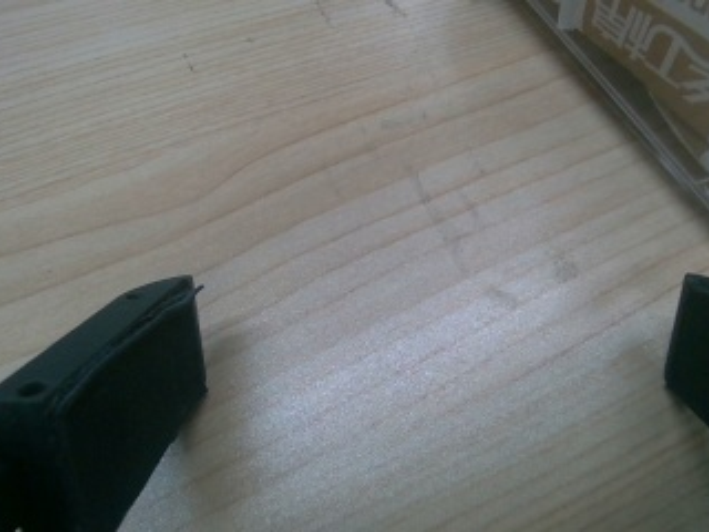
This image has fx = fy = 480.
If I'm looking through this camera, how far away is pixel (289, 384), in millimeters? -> Approximately 110 millimeters
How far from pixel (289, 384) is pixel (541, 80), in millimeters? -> Approximately 112 millimeters
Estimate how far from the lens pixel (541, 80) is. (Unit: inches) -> Approximately 5.5 inches
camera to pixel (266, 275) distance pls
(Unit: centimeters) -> Approximately 12.0 centimeters
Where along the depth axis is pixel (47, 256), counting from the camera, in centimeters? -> Approximately 12.3 centimeters
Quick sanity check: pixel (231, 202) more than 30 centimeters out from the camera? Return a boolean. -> False
